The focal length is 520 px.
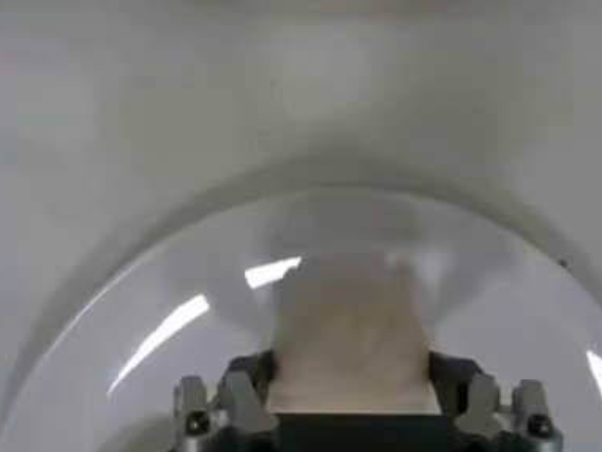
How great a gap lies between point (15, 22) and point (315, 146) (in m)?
0.16

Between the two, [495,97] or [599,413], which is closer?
[599,413]

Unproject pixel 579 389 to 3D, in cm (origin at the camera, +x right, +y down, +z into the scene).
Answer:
(13.2, 7.8, 23.6)

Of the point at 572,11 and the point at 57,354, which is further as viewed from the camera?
the point at 572,11

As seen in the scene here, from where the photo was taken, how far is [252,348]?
24.7 centimetres

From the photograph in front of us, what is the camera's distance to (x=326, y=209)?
24.8 centimetres

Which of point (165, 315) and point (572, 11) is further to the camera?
point (572, 11)

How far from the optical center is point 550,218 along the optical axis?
0.26 meters

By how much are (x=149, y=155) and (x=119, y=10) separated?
0.251ft

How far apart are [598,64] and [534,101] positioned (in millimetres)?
43

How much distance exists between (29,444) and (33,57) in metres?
0.19

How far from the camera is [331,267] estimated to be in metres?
0.25

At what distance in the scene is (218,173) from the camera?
260 mm

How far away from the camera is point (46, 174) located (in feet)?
0.85

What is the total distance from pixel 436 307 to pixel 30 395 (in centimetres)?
19.4

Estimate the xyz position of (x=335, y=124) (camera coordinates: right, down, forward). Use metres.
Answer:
(0.018, -0.052, 0.265)

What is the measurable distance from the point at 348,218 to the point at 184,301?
0.285 ft

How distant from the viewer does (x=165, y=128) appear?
10.31 inches

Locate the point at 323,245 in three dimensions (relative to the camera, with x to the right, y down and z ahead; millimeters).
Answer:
(11, 10, 248)

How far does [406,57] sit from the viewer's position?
27.0 cm

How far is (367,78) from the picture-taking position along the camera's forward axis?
268 millimetres
